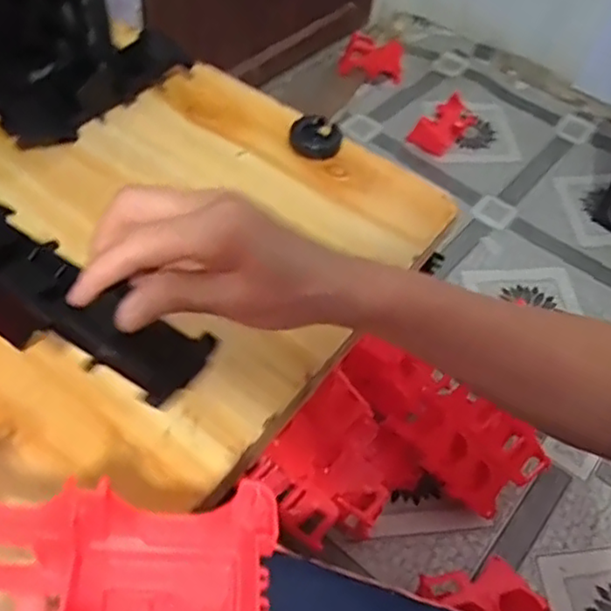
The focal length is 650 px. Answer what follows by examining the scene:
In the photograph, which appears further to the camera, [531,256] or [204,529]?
[531,256]

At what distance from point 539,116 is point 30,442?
1.46 m

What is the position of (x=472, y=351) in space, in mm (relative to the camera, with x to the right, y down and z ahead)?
(87, 24, 339)

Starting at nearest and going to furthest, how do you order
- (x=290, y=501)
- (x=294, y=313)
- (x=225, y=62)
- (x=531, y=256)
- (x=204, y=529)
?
(x=204, y=529), (x=294, y=313), (x=290, y=501), (x=531, y=256), (x=225, y=62)

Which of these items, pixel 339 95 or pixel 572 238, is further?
pixel 339 95

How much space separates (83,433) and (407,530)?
663mm

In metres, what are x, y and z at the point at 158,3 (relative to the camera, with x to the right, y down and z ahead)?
(-0.314, -0.647, 1.376)

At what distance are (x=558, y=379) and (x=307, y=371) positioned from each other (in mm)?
160

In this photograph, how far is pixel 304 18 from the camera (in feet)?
5.04

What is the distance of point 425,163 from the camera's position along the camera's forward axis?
1.43 meters

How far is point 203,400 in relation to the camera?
1.350 feet

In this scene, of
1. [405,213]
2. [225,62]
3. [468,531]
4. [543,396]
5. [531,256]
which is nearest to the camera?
[543,396]

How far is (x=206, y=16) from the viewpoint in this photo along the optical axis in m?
1.41

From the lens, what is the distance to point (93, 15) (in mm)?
585

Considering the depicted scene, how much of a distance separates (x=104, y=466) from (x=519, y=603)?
0.63m

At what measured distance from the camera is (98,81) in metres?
0.56

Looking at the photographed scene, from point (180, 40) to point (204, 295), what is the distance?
1315 millimetres

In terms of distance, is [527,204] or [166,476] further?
[527,204]

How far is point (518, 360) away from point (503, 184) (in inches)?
44.46

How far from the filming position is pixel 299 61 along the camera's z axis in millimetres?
1536

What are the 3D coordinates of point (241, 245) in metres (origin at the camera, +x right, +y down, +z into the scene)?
(-0.029, -0.027, 0.290)

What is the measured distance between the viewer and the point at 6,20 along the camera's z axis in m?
0.54

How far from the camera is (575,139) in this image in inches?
61.16
